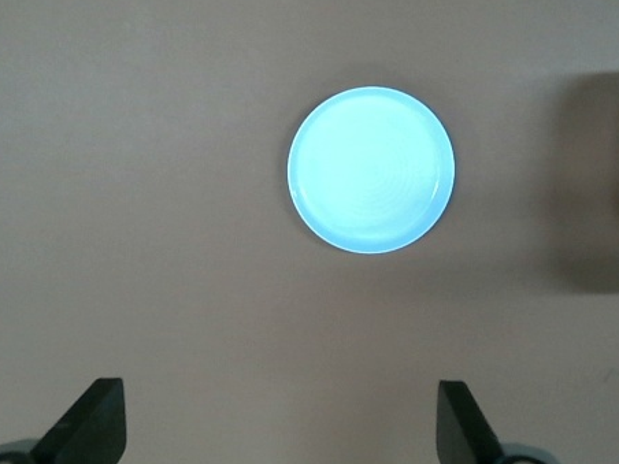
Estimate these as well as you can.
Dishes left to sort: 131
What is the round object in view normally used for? It looks like a plate, which is normally used for serving food.
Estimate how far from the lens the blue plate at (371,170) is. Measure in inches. approx. 23.7 inches
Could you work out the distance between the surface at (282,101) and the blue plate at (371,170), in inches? approx. 5.0 inches
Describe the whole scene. A round, light blue plate lies on a plain greyish-brown surface. Two black gripper fingers reach in from the bottom corners, and a dark shadow falls across the right side.
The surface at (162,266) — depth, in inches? approx. 24.6 inches
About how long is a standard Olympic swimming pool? An Olympic swimming pool is 50 metres long.
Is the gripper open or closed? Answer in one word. Open
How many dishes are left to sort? There are 131 dishes left to sort.
